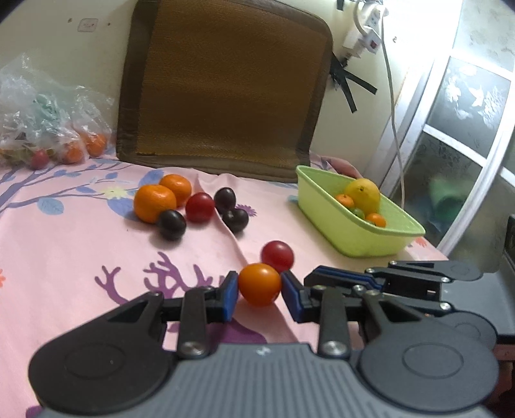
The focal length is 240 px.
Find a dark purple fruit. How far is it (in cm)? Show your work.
Position in the image: (170, 221)
Opposite edges: (166, 239), (176, 211)
Span in pixels = √((176 − 166)² + (239 − 211)²) = 30 px
Physical span ≈ 2.5 cm
Depth = focal length × physical span / span in pixels = 240 × 2.5 / 30 = 20.0 cm
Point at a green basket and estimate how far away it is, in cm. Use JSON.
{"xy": [354, 237], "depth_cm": 24.3}
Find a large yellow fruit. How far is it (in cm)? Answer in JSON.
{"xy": [365, 195], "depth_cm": 34.5}
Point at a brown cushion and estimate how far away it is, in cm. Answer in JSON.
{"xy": [224, 82], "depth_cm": 34.4}
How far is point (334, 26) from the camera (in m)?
0.35
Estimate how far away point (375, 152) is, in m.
0.62
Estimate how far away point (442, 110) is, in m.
0.47
